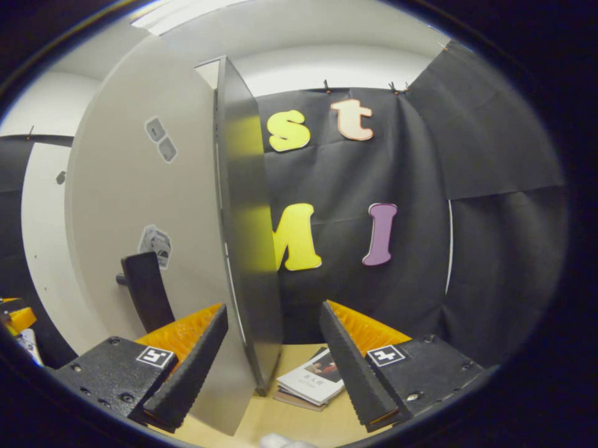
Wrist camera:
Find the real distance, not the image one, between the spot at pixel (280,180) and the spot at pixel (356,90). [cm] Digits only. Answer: 70.2
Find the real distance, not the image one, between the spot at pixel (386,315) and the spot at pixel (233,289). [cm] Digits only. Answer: 82.3
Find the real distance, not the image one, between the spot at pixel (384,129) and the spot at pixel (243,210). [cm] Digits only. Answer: 80.4
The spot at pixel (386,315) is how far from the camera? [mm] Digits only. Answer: 799
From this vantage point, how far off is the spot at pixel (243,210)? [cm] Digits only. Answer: 35.5
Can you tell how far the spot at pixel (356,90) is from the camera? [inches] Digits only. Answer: 30.6
